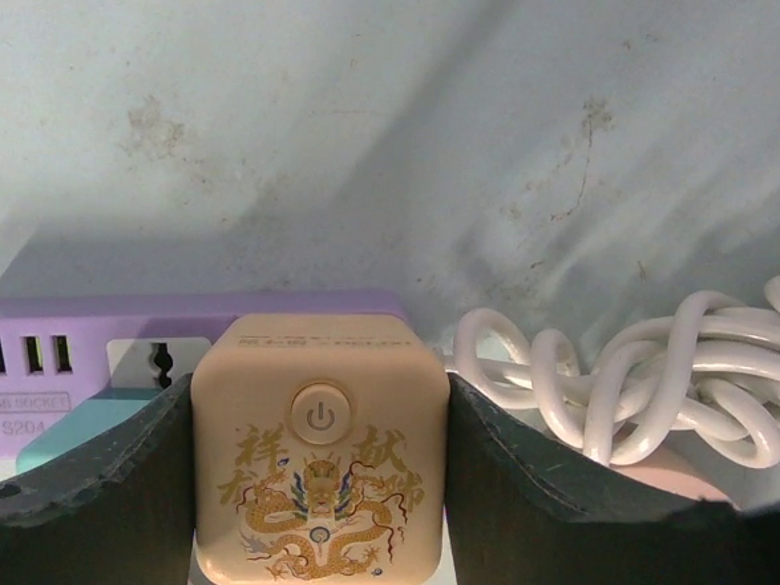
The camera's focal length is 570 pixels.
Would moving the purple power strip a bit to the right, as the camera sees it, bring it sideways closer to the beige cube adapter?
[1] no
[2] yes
2
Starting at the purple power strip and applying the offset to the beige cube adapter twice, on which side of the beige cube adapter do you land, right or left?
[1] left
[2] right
2
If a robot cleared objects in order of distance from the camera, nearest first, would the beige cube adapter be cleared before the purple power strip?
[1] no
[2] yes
2
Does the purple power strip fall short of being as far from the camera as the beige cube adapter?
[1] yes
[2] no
2
